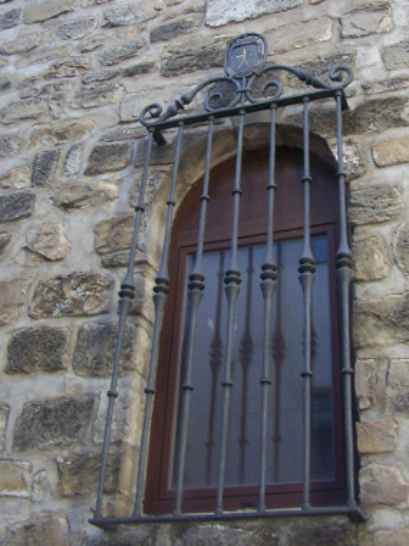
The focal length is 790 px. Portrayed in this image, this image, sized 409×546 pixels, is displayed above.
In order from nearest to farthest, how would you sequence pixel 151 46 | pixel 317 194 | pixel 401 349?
pixel 401 349, pixel 317 194, pixel 151 46

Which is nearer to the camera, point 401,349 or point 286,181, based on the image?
point 401,349

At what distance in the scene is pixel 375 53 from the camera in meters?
2.69

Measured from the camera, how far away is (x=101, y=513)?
2.19 metres

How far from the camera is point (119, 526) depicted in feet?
7.26

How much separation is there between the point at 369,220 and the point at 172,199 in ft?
2.08

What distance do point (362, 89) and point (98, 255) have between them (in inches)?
41.5

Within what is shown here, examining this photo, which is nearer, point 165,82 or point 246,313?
point 246,313

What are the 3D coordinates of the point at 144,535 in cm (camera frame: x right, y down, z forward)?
(-16, 69, 219)

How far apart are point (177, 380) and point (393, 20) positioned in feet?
4.79

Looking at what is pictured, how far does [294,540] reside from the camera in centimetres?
202

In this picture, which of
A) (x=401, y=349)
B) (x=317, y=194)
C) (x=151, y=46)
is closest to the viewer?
(x=401, y=349)

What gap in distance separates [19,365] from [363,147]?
1.30 m

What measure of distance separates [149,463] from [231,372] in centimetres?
36

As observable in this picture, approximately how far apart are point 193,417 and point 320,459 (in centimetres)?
42

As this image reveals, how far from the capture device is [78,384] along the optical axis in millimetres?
2481

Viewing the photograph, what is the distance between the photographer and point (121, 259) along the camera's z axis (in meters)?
2.64

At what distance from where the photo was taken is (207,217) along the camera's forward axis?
8.98ft

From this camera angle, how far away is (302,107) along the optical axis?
2685 millimetres

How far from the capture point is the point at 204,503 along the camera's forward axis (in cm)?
228

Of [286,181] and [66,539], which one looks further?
[286,181]

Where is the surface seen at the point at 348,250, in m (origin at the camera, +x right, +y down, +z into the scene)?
(0.40, -0.06, 2.21)

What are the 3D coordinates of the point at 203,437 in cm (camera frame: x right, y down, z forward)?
(0, 48, 239)
